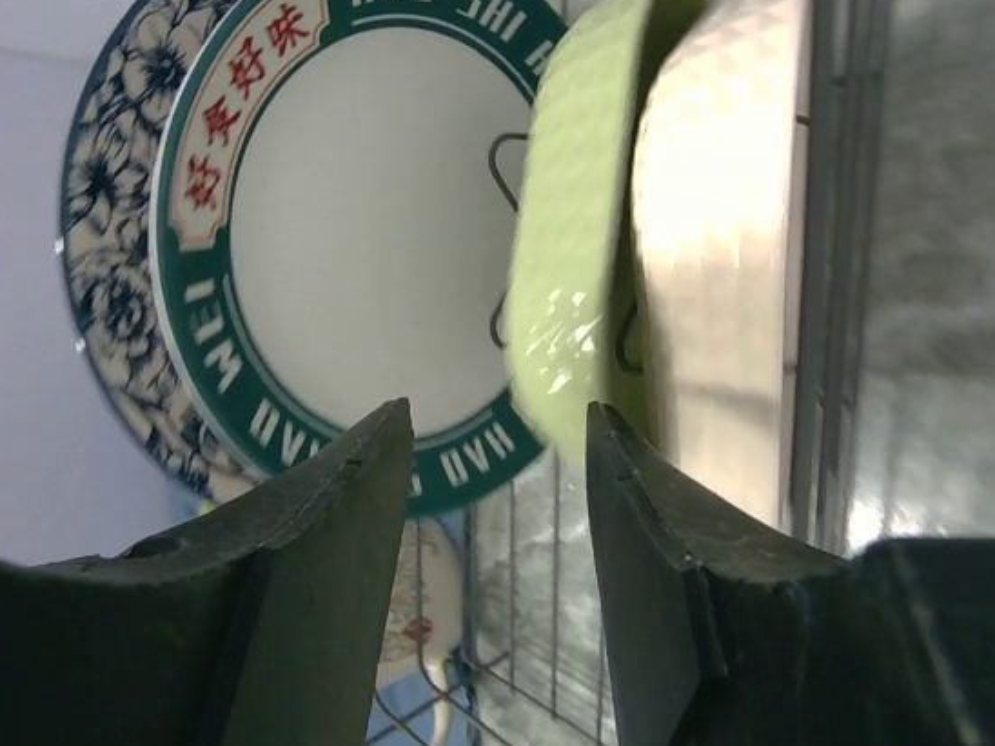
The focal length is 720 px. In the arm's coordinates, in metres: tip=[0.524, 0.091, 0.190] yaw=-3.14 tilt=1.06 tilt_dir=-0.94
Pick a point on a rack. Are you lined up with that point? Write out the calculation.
Rack: at (532, 663)
Where the gripper would land if it went straight down: (570, 405)
Offset right in the image ≈ -0.170 m
Offset up in the image ≈ -0.196 m
Image right, in the arm's axes = (cos(yaw), sin(yaw)) = (cos(-3.14), sin(-3.14)) = (-1.000, -0.002)
Image up, in the arm's axes = (-sin(yaw), cos(yaw)) = (0.002, -1.000)
Move = offset right × image right + offset up × image up = -0.170 × (-1.000, -0.002) + (-0.196) × (0.002, -1.000) = (0.170, 0.196) m
New position = tip + move = (0.524, 0.091) + (0.170, 0.196) = (0.694, 0.287) m
Distance to move = √(0.170² + 0.196²) = 0.259 m
Lined up (within 0.02 m)? 0.259 ≥ 0.02, so no
